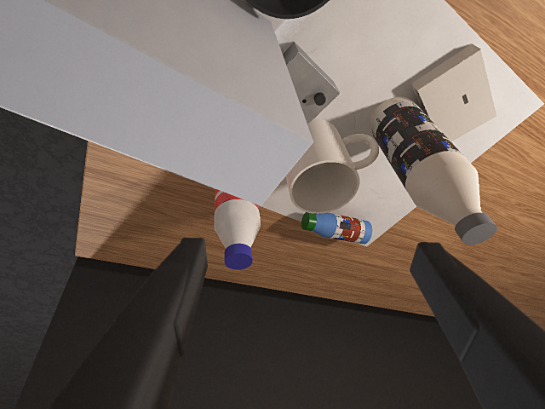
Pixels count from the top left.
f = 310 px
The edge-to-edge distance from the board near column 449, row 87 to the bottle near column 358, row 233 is 16.9 cm.
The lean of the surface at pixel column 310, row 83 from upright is 90 deg.
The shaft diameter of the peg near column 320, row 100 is 1.3 cm.
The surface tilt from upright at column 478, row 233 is 90 deg.
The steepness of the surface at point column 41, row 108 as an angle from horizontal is 0 deg.
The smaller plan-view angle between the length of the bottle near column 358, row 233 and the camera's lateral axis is 21 deg.
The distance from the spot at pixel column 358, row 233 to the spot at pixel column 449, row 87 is 25.3 cm.
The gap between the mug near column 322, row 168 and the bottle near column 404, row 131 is 0.6 cm.
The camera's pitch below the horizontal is 45 deg.
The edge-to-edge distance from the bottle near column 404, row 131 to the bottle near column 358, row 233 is 14.4 cm.
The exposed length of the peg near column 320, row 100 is 0.7 cm.
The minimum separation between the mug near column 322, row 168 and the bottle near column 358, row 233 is 7.7 cm.
